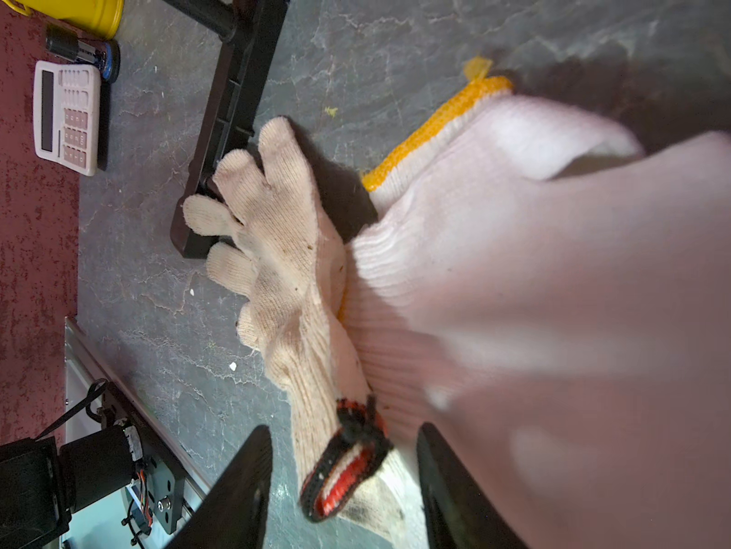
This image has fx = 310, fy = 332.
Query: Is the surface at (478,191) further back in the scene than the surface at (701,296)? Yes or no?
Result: yes
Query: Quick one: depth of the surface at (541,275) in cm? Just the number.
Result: 8.9
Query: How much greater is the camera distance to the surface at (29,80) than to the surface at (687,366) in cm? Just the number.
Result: 32.4
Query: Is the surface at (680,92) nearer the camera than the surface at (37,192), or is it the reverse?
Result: surface at (680,92)
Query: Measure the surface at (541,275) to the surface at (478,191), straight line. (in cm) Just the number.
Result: 2.9
